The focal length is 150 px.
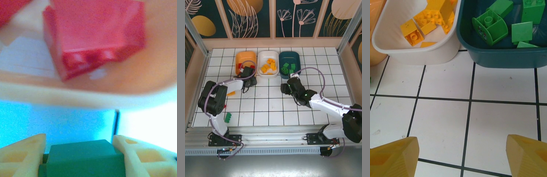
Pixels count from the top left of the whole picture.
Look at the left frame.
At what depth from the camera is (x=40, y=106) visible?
106mm

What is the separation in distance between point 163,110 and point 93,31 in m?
0.10

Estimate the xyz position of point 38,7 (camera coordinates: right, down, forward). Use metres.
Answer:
(-0.039, -0.063, 0.110)

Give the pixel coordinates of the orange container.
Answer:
[71, 96]

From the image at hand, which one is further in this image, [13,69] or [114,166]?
[13,69]

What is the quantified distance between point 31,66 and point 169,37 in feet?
0.31

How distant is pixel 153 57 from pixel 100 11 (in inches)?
1.94

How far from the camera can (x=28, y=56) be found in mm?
105

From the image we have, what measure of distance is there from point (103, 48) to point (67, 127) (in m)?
0.07

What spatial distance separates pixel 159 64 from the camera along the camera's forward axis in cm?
9.4

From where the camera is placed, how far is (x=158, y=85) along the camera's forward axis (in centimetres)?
8.3

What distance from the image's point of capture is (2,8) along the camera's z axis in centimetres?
9.0

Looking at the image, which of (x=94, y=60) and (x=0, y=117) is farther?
(x=0, y=117)

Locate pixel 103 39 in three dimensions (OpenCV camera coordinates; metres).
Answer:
(0.007, -0.023, 0.070)

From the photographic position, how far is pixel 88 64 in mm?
82

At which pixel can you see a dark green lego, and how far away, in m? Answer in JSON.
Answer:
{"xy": [86, 159], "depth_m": 0.069}

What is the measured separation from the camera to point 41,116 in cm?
10.6

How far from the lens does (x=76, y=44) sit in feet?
0.22
